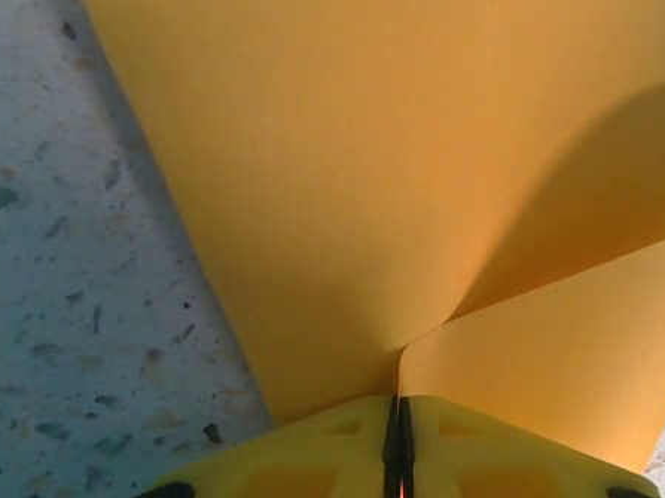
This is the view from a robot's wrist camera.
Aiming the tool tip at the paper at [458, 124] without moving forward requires one centimetre right and four centimetres up.
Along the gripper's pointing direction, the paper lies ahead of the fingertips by two centimetres.
